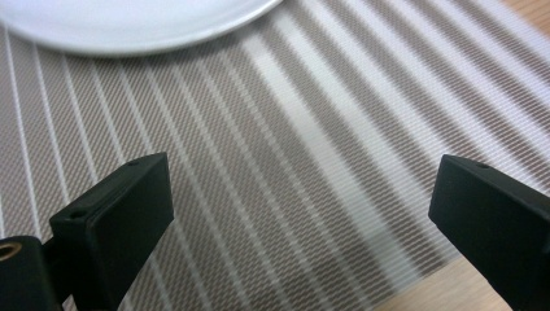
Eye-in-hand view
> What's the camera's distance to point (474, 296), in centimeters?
Approximately 10 cm
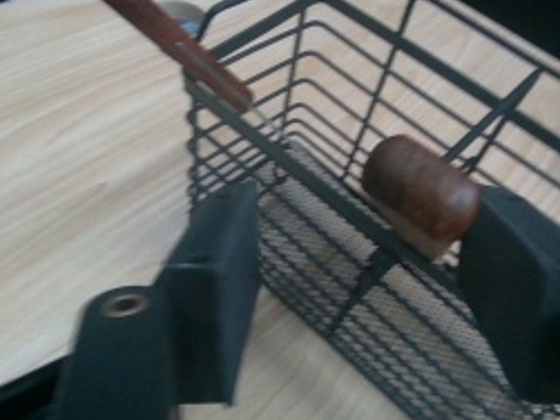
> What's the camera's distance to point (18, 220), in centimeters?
Approximately 27 cm
